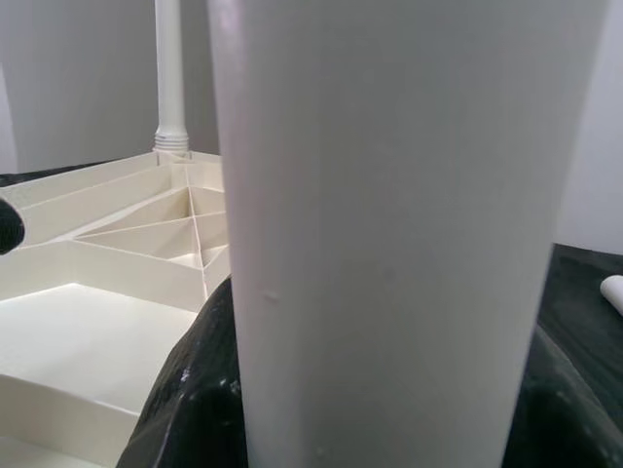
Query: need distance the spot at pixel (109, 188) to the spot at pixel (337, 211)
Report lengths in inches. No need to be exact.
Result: The segment joining the spot at pixel (109, 188) and the spot at pixel (337, 211) has a length of 16 in.
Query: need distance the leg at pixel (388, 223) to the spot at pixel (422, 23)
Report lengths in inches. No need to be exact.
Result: The segment joining the leg at pixel (388, 223) and the spot at pixel (422, 23) has a length of 1 in.
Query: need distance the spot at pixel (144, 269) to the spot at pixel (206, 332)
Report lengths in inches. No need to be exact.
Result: The segment joining the spot at pixel (144, 269) and the spot at pixel (206, 332) has a length of 9 in.
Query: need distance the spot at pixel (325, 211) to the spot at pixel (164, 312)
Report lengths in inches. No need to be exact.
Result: The segment joining the spot at pixel (325, 211) and the spot at pixel (164, 312) has a length of 9 in.
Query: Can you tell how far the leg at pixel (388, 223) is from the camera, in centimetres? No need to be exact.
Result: The depth of the leg at pixel (388, 223) is 5 cm.
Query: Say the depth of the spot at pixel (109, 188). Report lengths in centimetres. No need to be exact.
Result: Measured from the camera, the spot at pixel (109, 188) is 40 cm away.
